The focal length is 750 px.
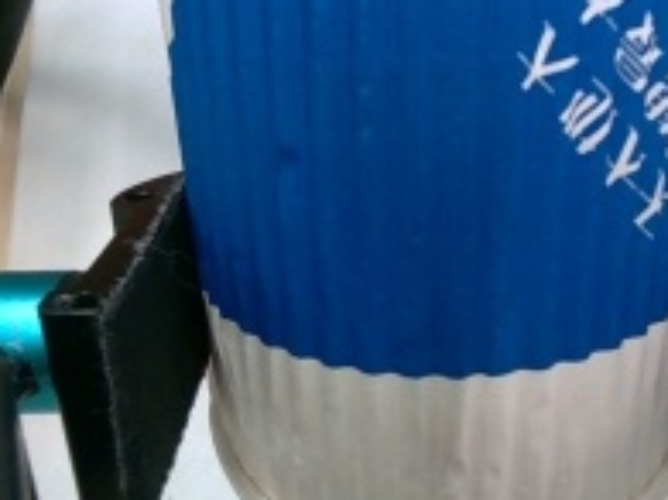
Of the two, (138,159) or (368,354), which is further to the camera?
(138,159)

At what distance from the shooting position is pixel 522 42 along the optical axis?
0.221 feet

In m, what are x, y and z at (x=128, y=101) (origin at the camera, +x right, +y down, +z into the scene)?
(-0.094, -0.068, 0.347)

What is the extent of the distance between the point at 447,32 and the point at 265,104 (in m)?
0.019

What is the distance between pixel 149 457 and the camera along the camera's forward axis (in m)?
0.088

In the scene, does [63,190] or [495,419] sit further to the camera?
[63,190]

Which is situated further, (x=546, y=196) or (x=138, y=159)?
(x=138, y=159)

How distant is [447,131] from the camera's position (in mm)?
70

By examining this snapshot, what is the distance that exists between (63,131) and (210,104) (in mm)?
279

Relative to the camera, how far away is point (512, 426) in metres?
0.082

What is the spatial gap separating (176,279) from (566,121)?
2.06 inches

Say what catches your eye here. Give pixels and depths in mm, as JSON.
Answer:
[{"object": "cup", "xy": [440, 111], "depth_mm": 70}]

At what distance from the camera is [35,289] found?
8.8 cm

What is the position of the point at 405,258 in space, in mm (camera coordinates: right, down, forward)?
(7, 1, 76)

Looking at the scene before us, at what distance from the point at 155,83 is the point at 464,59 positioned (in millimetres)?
310

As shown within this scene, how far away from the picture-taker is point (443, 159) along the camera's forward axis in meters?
0.071

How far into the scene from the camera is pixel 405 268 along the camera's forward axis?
0.076 meters

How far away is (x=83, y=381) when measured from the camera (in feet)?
0.259
